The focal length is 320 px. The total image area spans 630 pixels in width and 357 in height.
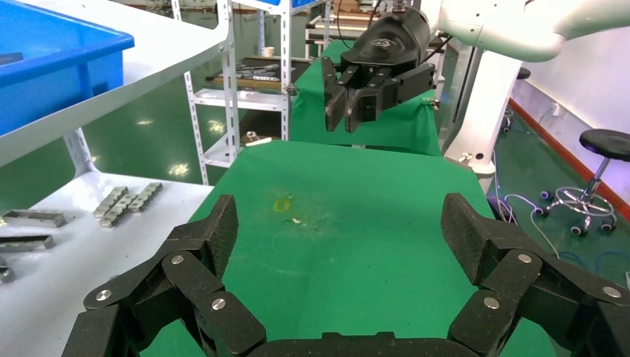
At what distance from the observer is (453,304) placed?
19.19 inches

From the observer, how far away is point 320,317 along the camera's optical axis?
0.460 meters

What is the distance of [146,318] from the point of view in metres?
0.101

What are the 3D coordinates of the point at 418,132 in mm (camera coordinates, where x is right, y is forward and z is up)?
(434, 1363, 210)

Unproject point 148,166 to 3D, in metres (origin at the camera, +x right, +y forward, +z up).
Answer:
(-1.230, 2.363, 0.114)

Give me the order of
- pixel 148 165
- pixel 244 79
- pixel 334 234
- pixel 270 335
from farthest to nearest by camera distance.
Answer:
pixel 148 165
pixel 244 79
pixel 334 234
pixel 270 335

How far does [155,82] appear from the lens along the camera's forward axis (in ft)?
1.494

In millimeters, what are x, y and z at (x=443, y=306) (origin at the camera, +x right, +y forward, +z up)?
(193, 484, -187)

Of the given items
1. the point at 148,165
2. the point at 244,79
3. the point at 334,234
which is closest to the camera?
the point at 334,234

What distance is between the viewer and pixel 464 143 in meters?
1.933

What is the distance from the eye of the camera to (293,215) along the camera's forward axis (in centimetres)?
64.3

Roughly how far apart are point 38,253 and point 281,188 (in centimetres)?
52.5

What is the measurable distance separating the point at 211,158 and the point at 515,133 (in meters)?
3.058

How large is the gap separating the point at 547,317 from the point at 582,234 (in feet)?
8.314

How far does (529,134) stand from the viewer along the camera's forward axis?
3.264 meters

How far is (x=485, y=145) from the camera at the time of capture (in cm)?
190.1

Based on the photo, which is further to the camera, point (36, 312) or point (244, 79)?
point (244, 79)

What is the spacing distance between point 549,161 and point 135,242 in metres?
3.241

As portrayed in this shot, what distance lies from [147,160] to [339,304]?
93.55 inches

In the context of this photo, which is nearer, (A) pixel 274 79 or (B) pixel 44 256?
(B) pixel 44 256

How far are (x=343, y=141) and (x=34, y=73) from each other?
4.019 feet

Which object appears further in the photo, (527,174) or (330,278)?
(527,174)

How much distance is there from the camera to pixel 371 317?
18.28 inches
